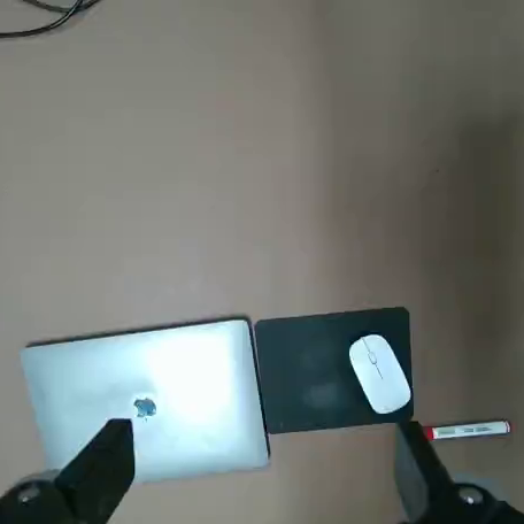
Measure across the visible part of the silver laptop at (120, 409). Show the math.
True size ≈ 30.6 cm
Edge pixels: (36, 421), (259, 392)
Size in pixels = √((259 - 36)² + (421 - 392)²) = 225 px
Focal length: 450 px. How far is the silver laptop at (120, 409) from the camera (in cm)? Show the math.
Depth = focal length × true size / size in pixels = 450 × 30.6 / 225 = 61.2 cm
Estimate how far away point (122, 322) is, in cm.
59.3
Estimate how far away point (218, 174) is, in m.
0.569
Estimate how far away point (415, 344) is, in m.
0.608
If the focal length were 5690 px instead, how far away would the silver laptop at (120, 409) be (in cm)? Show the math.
Depth = focal length × true size / size in pixels = 5690 × 30.6 / 225 = 773.8 cm
